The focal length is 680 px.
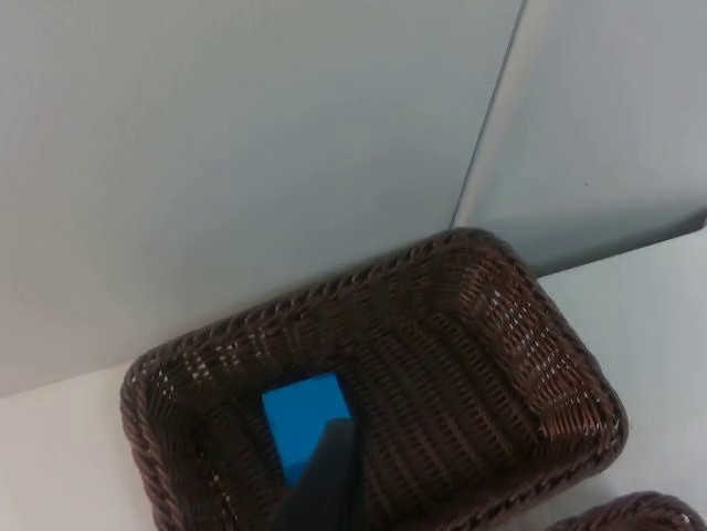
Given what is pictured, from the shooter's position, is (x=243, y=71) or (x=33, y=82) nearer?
(x=33, y=82)

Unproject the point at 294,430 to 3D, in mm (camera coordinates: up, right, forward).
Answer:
(-95, -39, 420)

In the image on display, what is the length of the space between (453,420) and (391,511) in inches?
3.08

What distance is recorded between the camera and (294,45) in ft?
1.004

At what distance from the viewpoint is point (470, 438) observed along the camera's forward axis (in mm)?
480

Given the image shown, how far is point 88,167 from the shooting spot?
12.83 inches

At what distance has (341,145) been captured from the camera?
0.378 m

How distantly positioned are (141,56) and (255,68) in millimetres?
50

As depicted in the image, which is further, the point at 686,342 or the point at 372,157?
the point at 686,342

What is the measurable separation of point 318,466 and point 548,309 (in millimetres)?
408

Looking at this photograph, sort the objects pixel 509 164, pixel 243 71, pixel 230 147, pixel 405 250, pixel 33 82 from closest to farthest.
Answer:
pixel 33 82 < pixel 243 71 < pixel 230 147 < pixel 509 164 < pixel 405 250

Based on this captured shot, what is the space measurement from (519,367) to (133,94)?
0.328m

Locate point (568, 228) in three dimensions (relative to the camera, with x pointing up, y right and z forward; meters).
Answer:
(0.042, 0.180, 0.581)

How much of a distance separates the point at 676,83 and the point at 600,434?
0.232 metres

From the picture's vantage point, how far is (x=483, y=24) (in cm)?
33.6

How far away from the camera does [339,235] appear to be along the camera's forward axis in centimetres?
45.8

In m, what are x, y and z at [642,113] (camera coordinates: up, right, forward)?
(0.111, 0.192, 0.460)

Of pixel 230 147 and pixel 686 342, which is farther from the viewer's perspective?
pixel 686 342

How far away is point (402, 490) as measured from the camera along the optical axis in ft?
1.505

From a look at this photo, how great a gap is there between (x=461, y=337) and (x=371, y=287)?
0.292 ft

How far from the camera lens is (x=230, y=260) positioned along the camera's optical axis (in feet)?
1.441

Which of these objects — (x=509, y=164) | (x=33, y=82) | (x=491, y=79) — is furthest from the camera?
(x=509, y=164)

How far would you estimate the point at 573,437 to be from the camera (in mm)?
454
